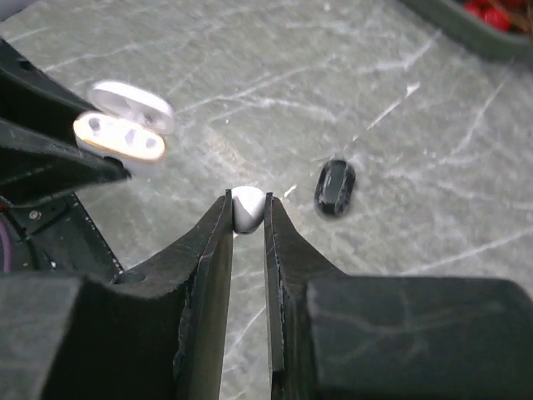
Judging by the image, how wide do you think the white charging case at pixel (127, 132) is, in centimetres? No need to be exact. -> Approx. 5 centimetres
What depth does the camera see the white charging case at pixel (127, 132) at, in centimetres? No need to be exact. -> Approx. 23 centimetres
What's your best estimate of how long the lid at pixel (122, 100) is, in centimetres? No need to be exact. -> Approx. 5 centimetres
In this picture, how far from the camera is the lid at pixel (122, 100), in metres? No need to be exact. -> Approx. 0.23 metres
